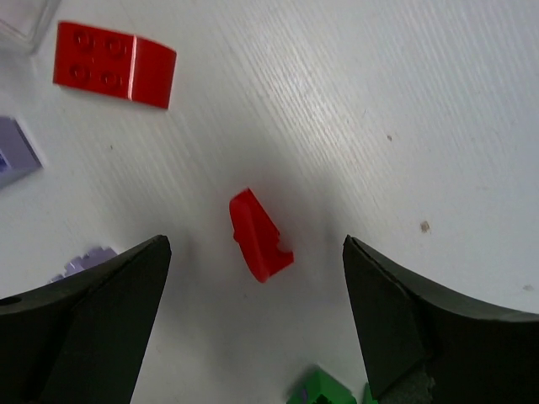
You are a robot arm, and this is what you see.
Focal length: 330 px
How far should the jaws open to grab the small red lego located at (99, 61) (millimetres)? 31 millimetres
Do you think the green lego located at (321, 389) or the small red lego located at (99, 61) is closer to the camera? The small red lego
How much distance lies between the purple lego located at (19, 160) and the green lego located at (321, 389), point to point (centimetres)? 21.4 centimetres
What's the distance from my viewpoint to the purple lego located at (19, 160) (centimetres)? 17.9 centimetres
